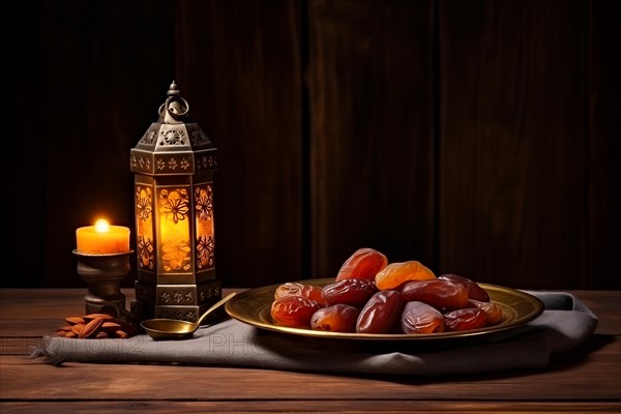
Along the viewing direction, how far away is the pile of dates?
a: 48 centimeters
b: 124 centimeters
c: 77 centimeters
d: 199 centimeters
b
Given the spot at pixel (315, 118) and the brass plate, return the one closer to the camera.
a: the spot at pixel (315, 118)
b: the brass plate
b
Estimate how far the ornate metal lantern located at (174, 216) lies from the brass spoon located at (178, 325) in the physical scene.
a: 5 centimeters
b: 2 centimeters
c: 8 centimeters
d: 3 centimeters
c
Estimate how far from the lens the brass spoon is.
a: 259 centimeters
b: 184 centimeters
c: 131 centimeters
c
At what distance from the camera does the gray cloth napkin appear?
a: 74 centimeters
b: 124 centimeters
b
